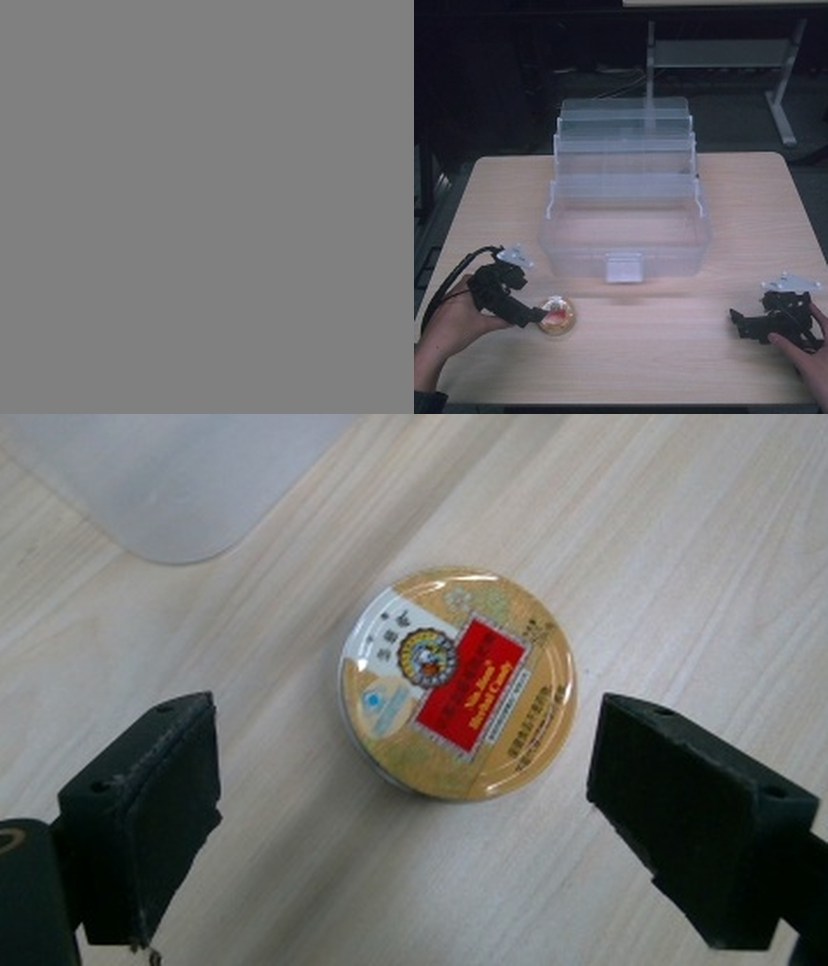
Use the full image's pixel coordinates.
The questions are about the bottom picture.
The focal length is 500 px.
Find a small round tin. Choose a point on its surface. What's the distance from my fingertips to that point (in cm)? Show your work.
Where the fingertips would meet: pixel (405, 719), depth ≈ 11.2 cm
Small round tin: pixel (460, 684), depth ≈ 14.4 cm
Ahead = object depth - fingertip depth = 14.4 - 11.2 = 3.2 cm
Right of the fingertips ≈ 1.9 cm
Down from the fingertips ≈ -0.8 cm
Total distance = √(ahead² + right² + down²) = √(3.2² + 1.9² + (-0.8)²) = 3.8 cm
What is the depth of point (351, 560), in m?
0.174
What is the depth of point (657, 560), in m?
0.181
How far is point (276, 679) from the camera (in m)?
0.165
